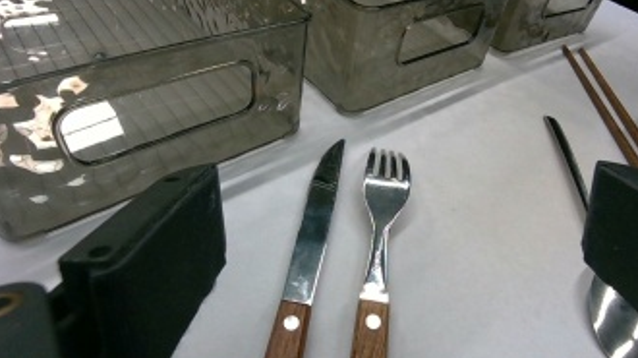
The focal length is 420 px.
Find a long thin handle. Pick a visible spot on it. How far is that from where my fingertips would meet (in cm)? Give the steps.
Where the fingertips would meet: at (406, 179), depth ≈ 11.4 cm
Long thin handle: at (290, 329), depth ≈ 16.4 cm
Ahead = object depth − fingertip depth = 16.4 − 11.4 = 5.0 cm
Right of the fingertips ≈ -4.1 cm
Down from the fingertips ≈ 6.3 cm
Straight-line distance = √(ahead² + right² + down²) = √(5.0² + (-4.1)² + 6.3²) = 9.0 cm
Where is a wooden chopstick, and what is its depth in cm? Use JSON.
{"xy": [631, 126], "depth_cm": 32.4}
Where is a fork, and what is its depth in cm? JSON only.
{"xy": [387, 182], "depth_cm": 22.4}
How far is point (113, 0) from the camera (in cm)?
33.7
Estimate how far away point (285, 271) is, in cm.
19.0
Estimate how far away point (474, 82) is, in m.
0.339
